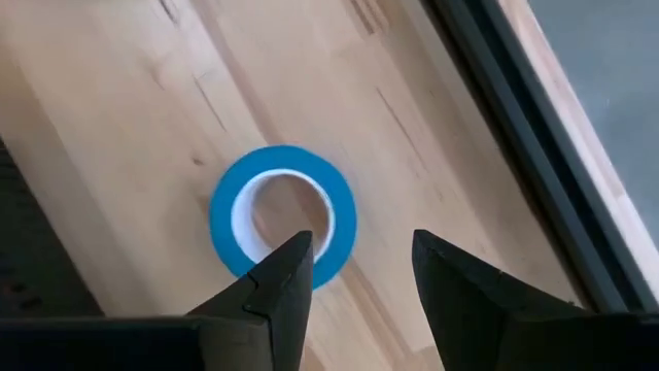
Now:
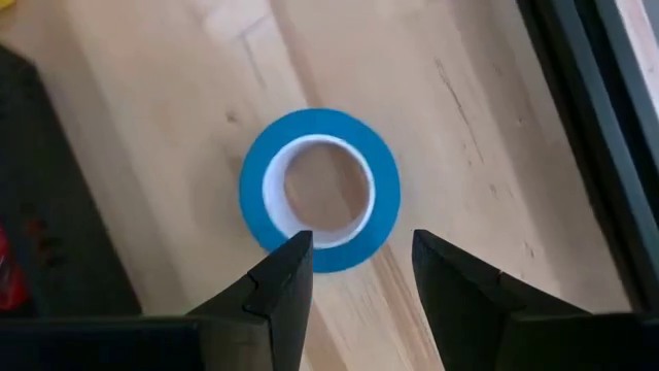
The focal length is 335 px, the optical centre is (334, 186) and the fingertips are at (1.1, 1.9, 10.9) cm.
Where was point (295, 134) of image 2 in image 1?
[257, 170]
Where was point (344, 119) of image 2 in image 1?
[300, 153]
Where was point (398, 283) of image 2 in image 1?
[367, 291]
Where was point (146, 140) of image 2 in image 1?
[115, 190]
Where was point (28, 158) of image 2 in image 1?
out of view
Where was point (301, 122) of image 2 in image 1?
[262, 158]
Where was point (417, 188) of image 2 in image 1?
[373, 203]
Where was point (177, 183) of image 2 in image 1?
[149, 225]
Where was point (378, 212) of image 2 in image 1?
[339, 231]
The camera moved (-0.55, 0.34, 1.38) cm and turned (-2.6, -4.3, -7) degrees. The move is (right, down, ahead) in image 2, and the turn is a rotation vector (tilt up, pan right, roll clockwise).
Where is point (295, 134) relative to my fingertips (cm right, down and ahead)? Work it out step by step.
In image 1: (257, 170)
Lens distortion: small
Without the rotation = (257, 170) rotated by (2.6, 4.3, 7) degrees = (286, 147)
Parallax in y = 147 - 134 = 13 px
Pixels from centre = 147 - 186 = -39 px
Depth = (focal length · move down - pixels from centre · move ahead) / parallax = (335 · 0.34 - (-39) · 1.38) / 13 = (113.9 - (-53.82)) / 13 = 167.72 / 13 = 12.9 cm
Right of the camera = (x - centre x) · depth / focal length = (295 - 334) · 12.9 / 335 = -1.5 cm
Down from the camera = (y - centre y) · depth / focal length = (134 - 186) · 12.9 / 335 = -2.0 cm
Offset = (right, down, depth) - fingertips = (-1.5, -2.0, 12.9) - (1.1, 1.9, 10.9) = (-2.6, -3.9, 2.0) cm
Between the fingers? no
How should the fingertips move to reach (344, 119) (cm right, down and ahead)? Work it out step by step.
In image 1: (300, 153)
Lens distortion: small
Without the rotation = (300, 153) rotated by (2.6, 4.3, 7) degrees = (330, 135)
Parallax in y = 135 - 119 = 16 px
Pixels from centre = 135 - 186 = -51 px
Depth = (focal length · move down - pixels from centre · move ahead) / parallax = (335 · 0.34 - (-51) · 1.38) / 16 = (113.9 - (-70.38)) / 16 = 184.28 / 16 = 11.5 cm
Right of the camera = (x - centre x) · depth / focal length = (344 - 334) · 11.5 / 335 = 0.3 cm
Down from the camera = (y - centre y) · depth / focal length = (119 - 186) · 11.5 / 335 = -2.3 cm
Offset = (right, down, depth) - fingertips = (0.3, -2.3, 11.5) - (1.1, 1.9, 10.9) = (-0.8, -4.2, 0.6) cm
Between the fingers? no
